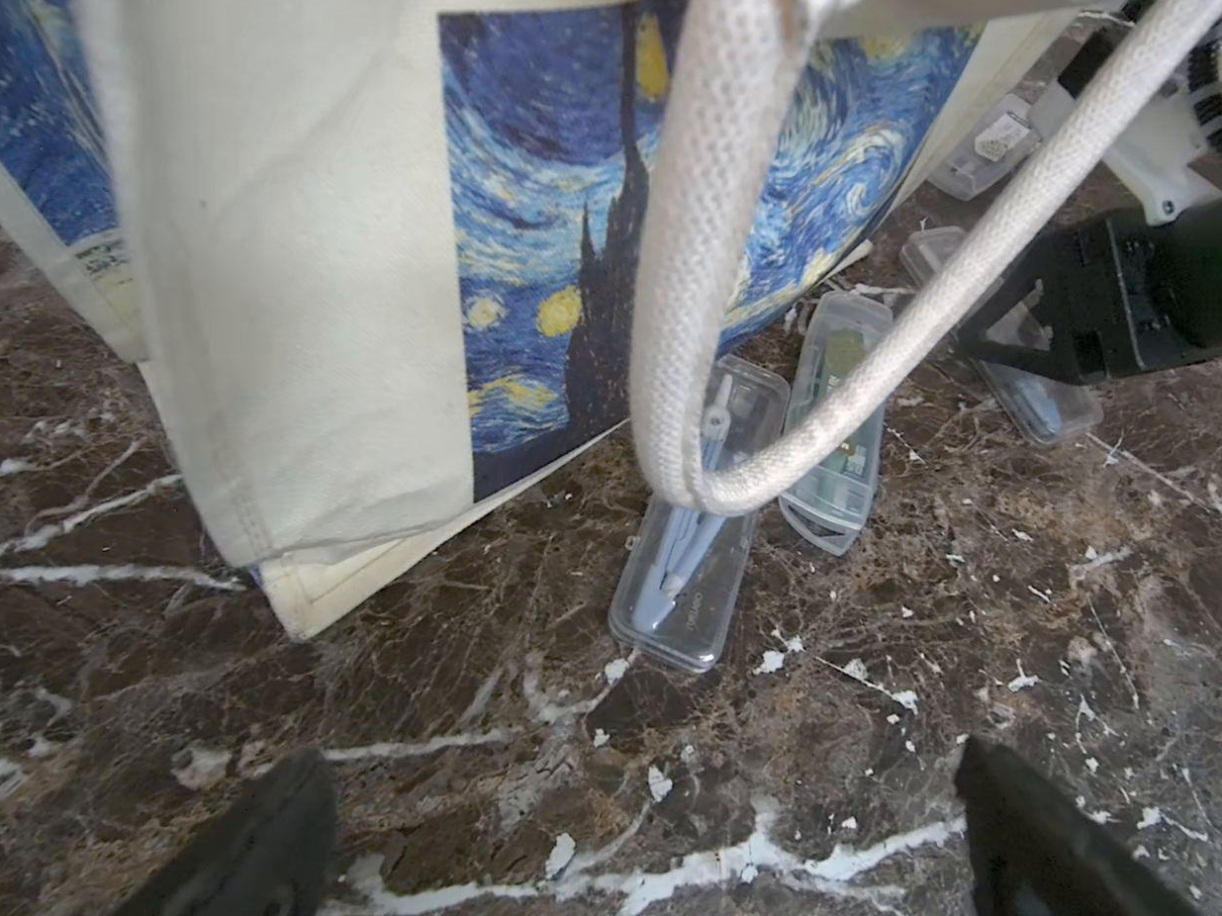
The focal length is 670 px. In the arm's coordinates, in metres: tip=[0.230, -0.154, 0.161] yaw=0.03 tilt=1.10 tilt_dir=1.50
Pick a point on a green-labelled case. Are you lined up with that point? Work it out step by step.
Green-labelled case: pixel (822, 509)
Spot straight below the gripper: (548, 855)
Gap right in the image ≈ 0.108 m
Gap up in the image ≈ 0.121 m
Image right, in the arm's axes = (cos(yaw), sin(yaw)) = (cos(0.03), sin(0.03)) = (1.000, 0.030)
Image up, in the arm's axes = (-sin(yaw), cos(yaw)) = (-0.030, 1.000)
Move = gap right × image right + gap up × image up = 0.108 × (1.000, 0.030) + 0.121 × (-0.030, 1.000) = (0.104, 0.124) m
New position = tip + move = (0.230, -0.154) + (0.104, 0.124) = (0.334, -0.030) m
Length of the move = √(0.104² + 0.124²) = 0.162 m
Lined up (within 0.02 m)? 0.162 ≥ 0.02, so no
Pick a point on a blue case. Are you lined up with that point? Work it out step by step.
Blue case: pixel (674, 597)
Spot straight below the gripper: (548, 855)
Gap right in the image ≈ 0.040 m
Gap up in the image ≈ 0.079 m
Image right, in the arm's axes = (cos(yaw), sin(yaw)) = (cos(0.03), sin(0.03)) = (1.000, 0.030)
Image up, in the arm's axes = (-sin(yaw), cos(yaw)) = (-0.030, 1.000)
Move = gap right × image right + gap up × image up = 0.040 × (1.000, 0.030) + 0.079 × (-0.030, 1.000) = (0.038, 0.080) m
New position = tip + move = (0.230, -0.154) + (0.038, 0.080) = (0.268, -0.074) m
Length of the move = √(0.038² + 0.080²) = 0.089 m
Lined up (within 0.02 m)? 0.089 ≥ 0.02, so no
